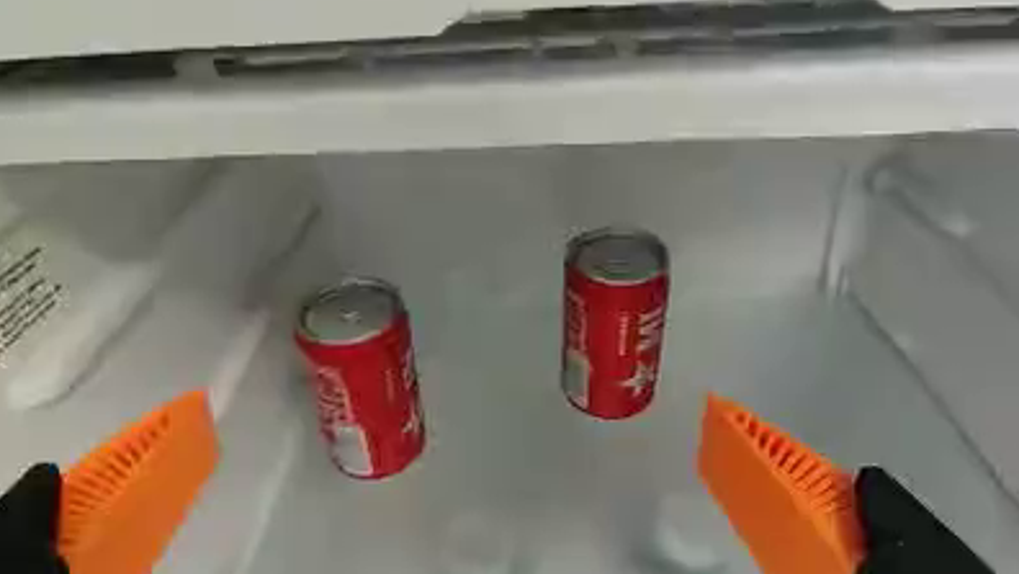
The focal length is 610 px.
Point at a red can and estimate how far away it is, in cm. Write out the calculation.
Position in the image: (613, 266)
Endpoints: (616, 230), (616, 418)
Span in pixels = 418 - 230 = 188 px
True span ≈ 10.8 cm
Distance from the camera = focal length · true span / span in pixels = 610 · 10.8 / 188 = 35.0 cm
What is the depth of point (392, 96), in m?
0.14
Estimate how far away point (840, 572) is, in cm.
11.7
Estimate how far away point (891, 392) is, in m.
0.38
